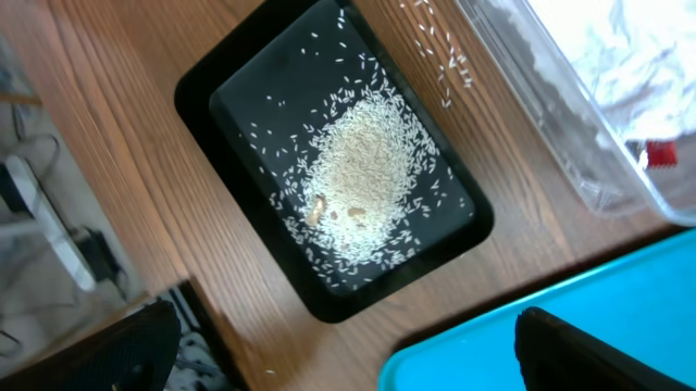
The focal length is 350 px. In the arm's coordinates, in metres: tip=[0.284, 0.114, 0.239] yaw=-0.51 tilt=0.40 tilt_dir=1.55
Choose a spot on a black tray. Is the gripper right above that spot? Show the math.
Black tray: pixel (235, 109)
Going straight down, the gripper lands at: (399, 205)
Error right in the picture ≈ -0.168 m
Error up in the picture ≈ 0.093 m
Picture right, in the arm's axes = (cos(yaw), sin(yaw)) = (cos(-0.51), sin(-0.51)) = (0.873, -0.488)
Picture up, in the arm's axes = (-sin(yaw), cos(yaw)) = (0.488, 0.873)
Move = error right * picture right + error up * picture up = -0.168 * (0.873, -0.488) + 0.093 * (0.488, 0.873) = (-0.101, 0.163) m
Goal = tip + move = (0.284, 0.114) + (-0.101, 0.163) = (0.183, 0.277) m
Distance to move = sqrt((-0.101)^2 + 0.163^2) = 0.192 m
Lined up (within 0.02 m)? 0.192 >= 0.02, so no
